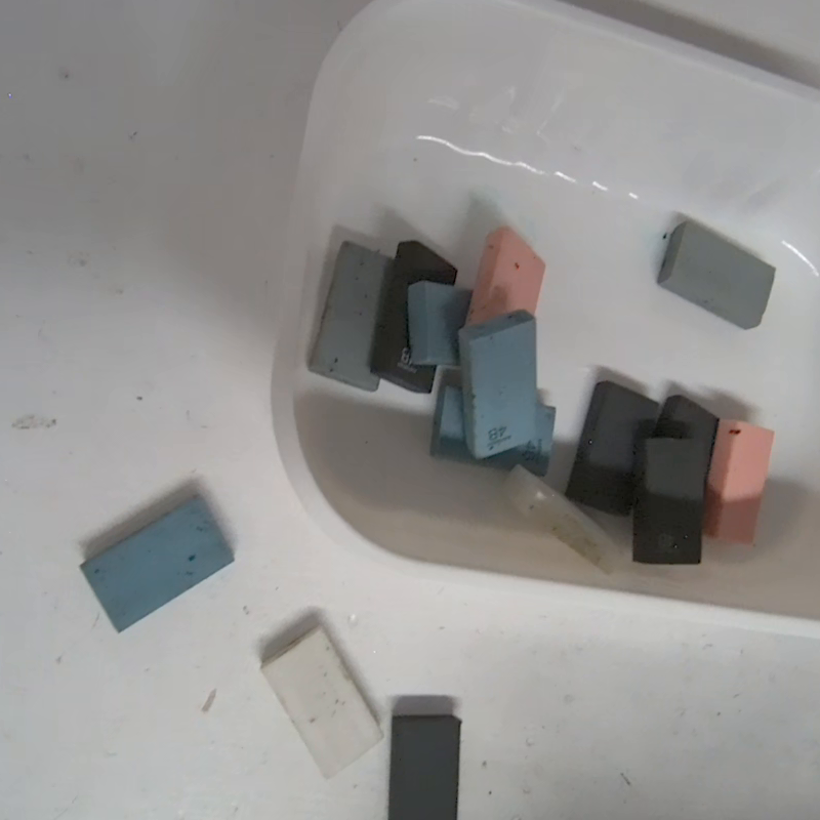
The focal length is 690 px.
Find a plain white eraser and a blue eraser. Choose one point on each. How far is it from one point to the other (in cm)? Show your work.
Plain white eraser: pixel (308, 672), depth ≈ 24.0 cm
Blue eraser: pixel (157, 562), depth ≈ 23.0 cm
Gap in the image plane ≈ 6.1 cm
Depth gap = 24.0 − 23.0 = 1.0 cm
Total distance = √(gap in the image plane² + depth gap²) = √(6.1² + 1.0²) = 6.2 cm
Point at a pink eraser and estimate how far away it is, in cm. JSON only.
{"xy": [738, 472], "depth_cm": 26.9}
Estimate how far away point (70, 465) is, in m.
0.233
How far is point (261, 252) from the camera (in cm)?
24.8
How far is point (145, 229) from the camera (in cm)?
23.9
